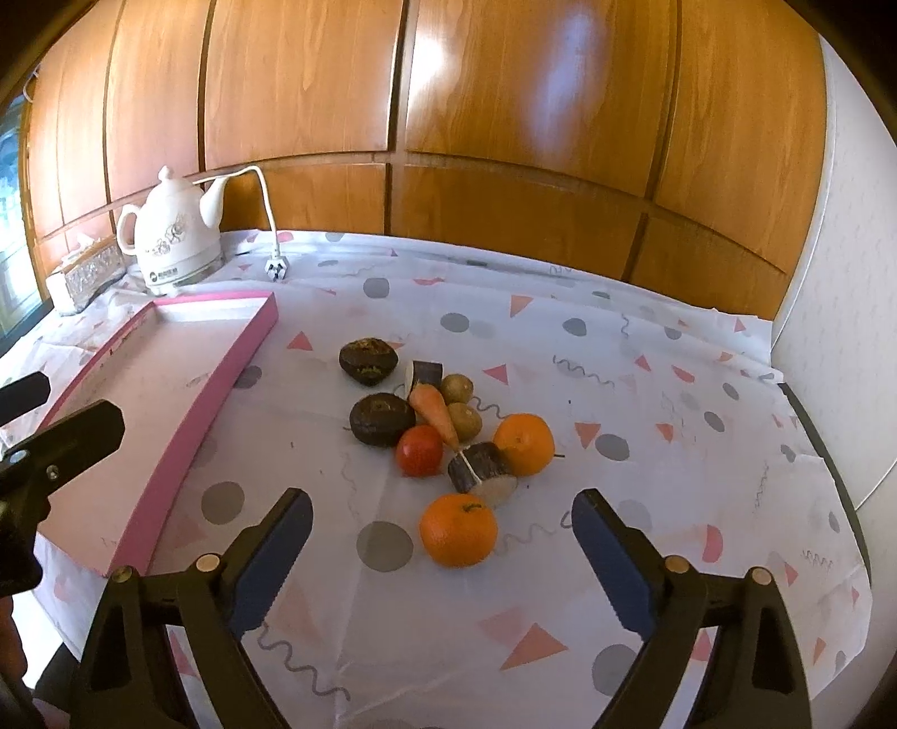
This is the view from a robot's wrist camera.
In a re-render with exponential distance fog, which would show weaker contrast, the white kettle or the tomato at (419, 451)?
the white kettle
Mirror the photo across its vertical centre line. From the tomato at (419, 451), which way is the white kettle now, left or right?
right
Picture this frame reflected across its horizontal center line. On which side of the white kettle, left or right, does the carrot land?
right
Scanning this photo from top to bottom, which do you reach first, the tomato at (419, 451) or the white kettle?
the white kettle
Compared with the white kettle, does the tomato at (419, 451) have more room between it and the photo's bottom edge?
no
